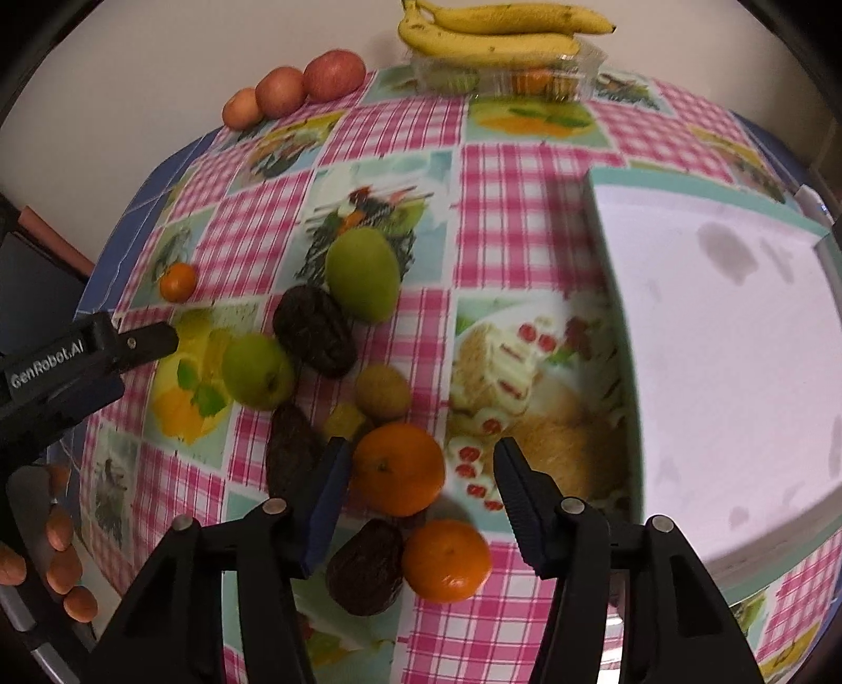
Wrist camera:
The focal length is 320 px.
The green apple is the destination. Which way should the mandarin be pushed: left or right? Answer: left
Hey, can you tell me if the green oval fruit at (363, 274) is wider than 20 millimeters? Answer: yes
For the mandarin to reach the green oval fruit at (363, 274), which vertical direction in the image does it need to move? Answer: up
